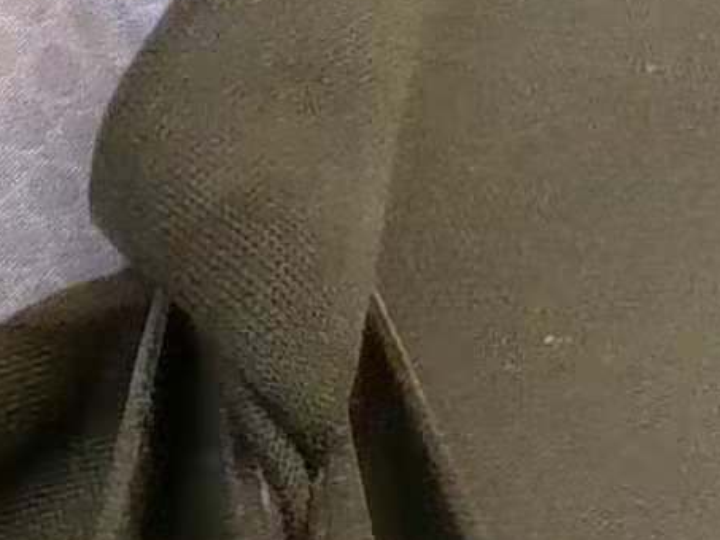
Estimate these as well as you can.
Input: distance from camera to the point at (576,202) in cm? Tell me briefly.
Output: Approximately 15.6 cm.
Input: distance from camera to the point at (107,302) in cm? Tell me briefly.
Output: Approximately 11.5 cm.
Input: distance from camera to the point at (442,83) in cm? Tell me briefly.
Output: Approximately 14.7 cm.
Input: distance from camera to the point at (620,273) in cm? Tell me briefly.
Output: Approximately 15.9 cm.
Input: distance from camera to the point at (582,192) in cm? Tell me briefly.
Output: Approximately 15.6 cm.
Input: distance from camera to the point at (339,5) in cm? Tell me briefly.
Output: Approximately 11.7 cm.
